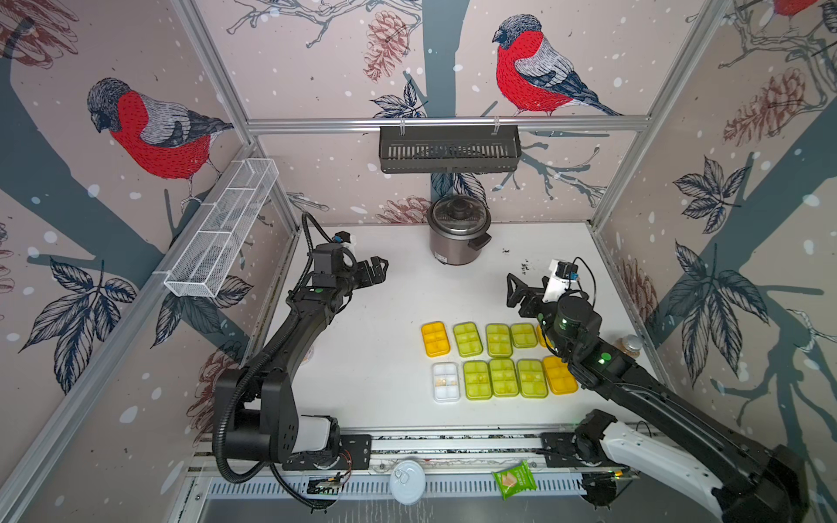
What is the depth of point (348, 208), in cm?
123.1
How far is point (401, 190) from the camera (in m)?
1.17
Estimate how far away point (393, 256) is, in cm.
113.1
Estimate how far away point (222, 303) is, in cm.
87.4
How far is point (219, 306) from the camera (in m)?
0.86
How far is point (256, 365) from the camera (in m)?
0.46
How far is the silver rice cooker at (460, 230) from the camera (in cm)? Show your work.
Physical size ≈ 25.0 cm
Edge pixels: (458, 194), (461, 265)
Apparent size = √((461 − 458)² + (265 − 194)²) = 71 px
Focal length ≈ 320 px
Distance from the camera = focal length × physical size / apparent size = 320 × 25.0 / 71 = 112.7 cm
